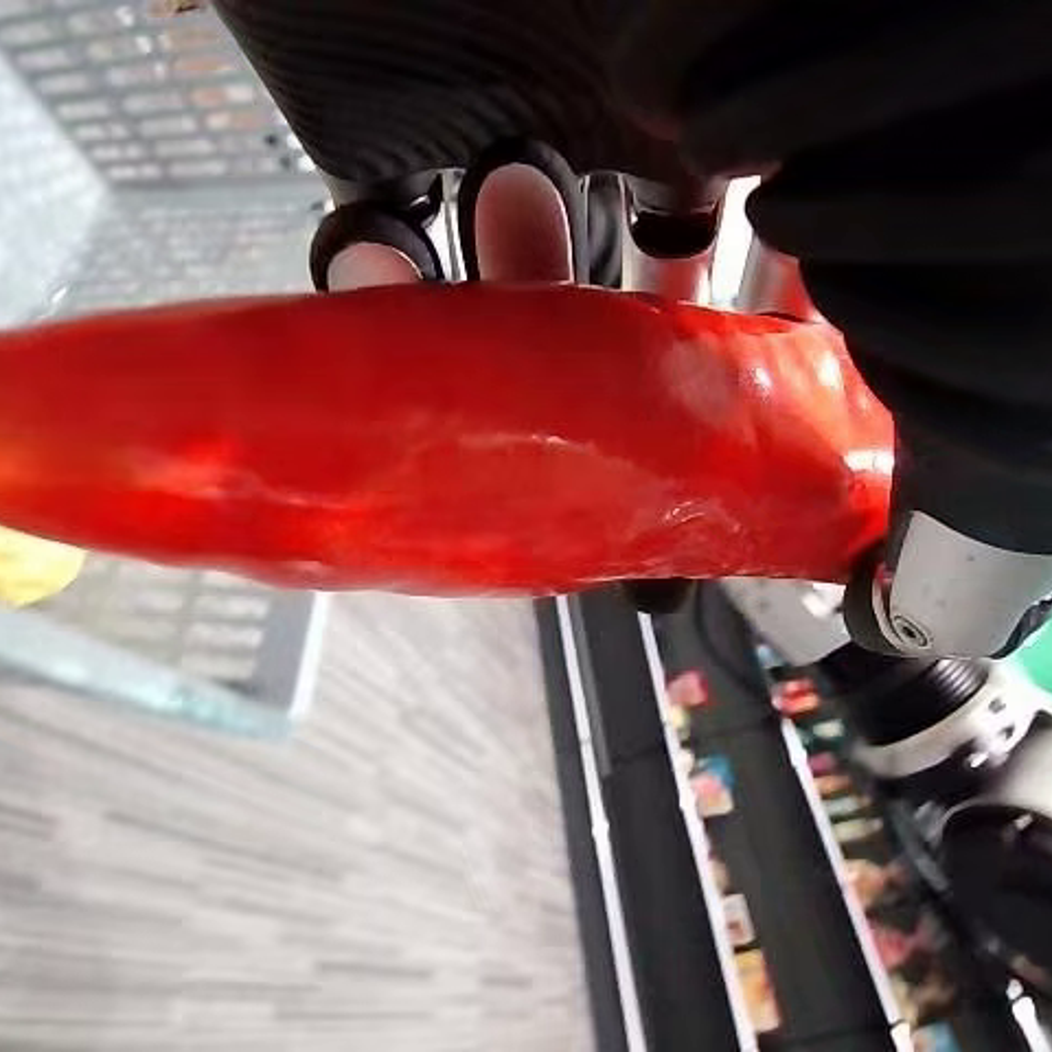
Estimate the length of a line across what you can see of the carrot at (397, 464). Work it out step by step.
Physical size ~ 4.2 cm
Edges: (397, 290), (397, 590)
Size in the image = 590 - 290 = 300 px
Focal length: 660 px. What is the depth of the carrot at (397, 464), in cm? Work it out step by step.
Distance = focal length * physical size / size in the image = 660 * 4.2 / 300 = 9.2 cm
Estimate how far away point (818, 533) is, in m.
0.117
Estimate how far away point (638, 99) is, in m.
0.069
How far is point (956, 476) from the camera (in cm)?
7.7
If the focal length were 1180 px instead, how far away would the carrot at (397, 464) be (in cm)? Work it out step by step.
Distance = focal length * physical size / size in the image = 1180 * 4.2 / 300 = 16.5 cm
